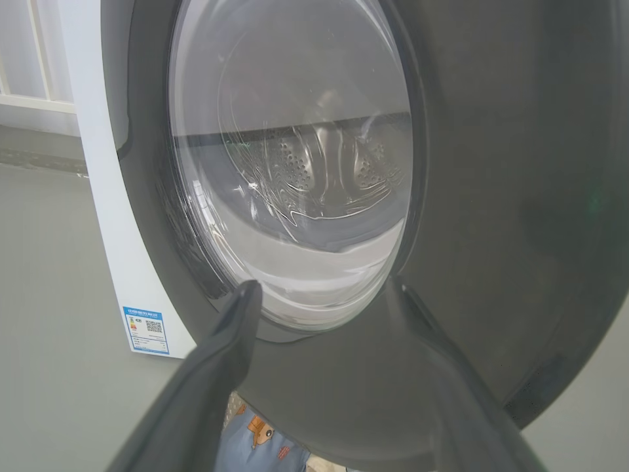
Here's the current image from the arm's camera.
(1) Does the blue label at (145, 330) fall at a range of less than 300mm from the camera?
[A] Yes
[B] No
Solution: B
(2) In terms of distance from the camera, by what margin does the surface at (609, 379) exceed the surface at (567, 437)?
[A] 141mm
[B] 570mm
[C] 284mm
[D] 70mm
Solution: A
(3) What's the camera's distance to the surface at (48, 151)?
[A] 764mm
[B] 1303mm
[C] 448mm
Solution: B
(4) Determine the distance from the blue label at (145, 330) to the surface at (45, 81).
[A] 1254mm
[B] 5402mm
[C] 2603mm
Solution: A
(5) The surface at (1, 280) and the surface at (22, 93): which is further from the camera?
[A] the surface at (22, 93)
[B] the surface at (1, 280)
Solution: A
